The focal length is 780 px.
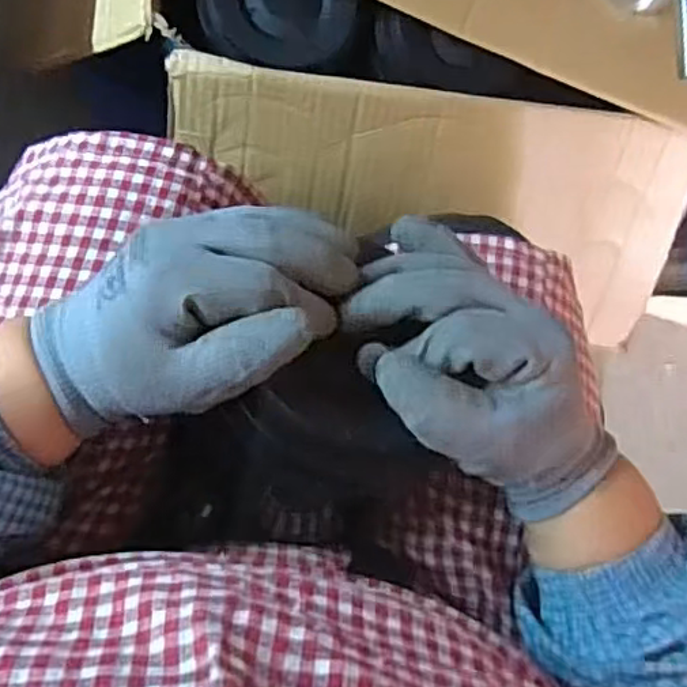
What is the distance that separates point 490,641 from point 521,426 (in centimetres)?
9.3

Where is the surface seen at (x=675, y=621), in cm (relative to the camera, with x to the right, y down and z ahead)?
(14.0, 11.6, 34.3)

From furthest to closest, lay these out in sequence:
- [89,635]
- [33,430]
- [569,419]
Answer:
1. [569,419]
2. [33,430]
3. [89,635]

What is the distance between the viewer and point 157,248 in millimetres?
303

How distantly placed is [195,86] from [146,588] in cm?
36.9

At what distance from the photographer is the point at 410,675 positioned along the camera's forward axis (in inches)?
10.74

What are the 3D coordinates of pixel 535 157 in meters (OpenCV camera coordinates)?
(0.147, -0.144, 0.587)

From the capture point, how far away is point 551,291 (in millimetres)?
447

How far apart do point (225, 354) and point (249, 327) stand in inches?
0.56

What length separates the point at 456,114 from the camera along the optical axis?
555 millimetres

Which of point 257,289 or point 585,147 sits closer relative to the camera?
point 257,289

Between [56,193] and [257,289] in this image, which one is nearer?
[257,289]

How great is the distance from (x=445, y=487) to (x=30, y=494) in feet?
0.680

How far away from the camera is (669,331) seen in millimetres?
1318

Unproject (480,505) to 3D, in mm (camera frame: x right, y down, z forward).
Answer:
(72, 84, 418)

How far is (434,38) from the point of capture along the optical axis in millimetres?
558

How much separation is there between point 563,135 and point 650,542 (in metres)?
0.328

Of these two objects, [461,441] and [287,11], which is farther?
[287,11]

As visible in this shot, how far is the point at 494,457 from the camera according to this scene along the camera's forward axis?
13.20 inches

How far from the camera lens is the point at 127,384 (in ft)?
1.024

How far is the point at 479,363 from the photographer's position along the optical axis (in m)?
0.332

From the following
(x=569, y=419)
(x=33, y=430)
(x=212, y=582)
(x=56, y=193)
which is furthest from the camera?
(x=56, y=193)

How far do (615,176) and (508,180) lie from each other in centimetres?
8.6
